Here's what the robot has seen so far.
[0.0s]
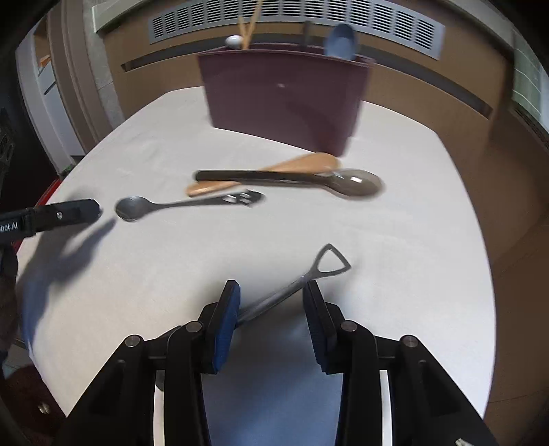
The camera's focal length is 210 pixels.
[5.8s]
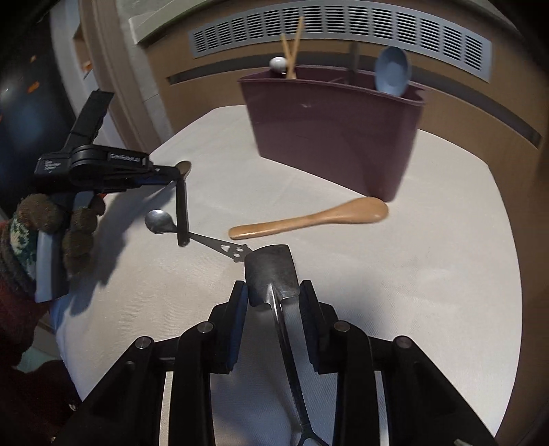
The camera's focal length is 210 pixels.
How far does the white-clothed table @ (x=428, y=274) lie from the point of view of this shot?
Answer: 13.2 cm
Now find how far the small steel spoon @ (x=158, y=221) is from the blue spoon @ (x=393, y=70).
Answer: 29.0 cm
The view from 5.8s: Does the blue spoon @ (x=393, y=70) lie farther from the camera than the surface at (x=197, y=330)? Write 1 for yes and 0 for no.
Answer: 1
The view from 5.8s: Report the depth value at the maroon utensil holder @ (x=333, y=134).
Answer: 16.5 cm
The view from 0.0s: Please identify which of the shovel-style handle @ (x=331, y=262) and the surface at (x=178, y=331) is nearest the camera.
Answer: the surface at (x=178, y=331)
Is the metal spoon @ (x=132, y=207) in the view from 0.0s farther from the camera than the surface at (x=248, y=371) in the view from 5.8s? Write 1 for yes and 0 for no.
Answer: 1
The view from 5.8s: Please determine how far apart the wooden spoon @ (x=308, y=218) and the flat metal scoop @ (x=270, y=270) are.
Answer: 6.5 cm
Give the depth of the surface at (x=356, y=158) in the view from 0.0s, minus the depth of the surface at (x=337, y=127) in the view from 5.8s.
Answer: 4.8 cm
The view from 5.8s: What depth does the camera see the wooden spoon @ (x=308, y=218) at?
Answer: 17.8 cm
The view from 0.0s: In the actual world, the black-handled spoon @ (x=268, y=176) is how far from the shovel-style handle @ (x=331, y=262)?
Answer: 8.9 cm
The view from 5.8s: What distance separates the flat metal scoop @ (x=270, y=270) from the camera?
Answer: 13.5 cm
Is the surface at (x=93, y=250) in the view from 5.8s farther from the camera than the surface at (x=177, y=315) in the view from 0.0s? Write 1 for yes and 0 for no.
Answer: 1
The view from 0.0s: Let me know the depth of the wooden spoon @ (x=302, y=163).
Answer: 18.6 cm
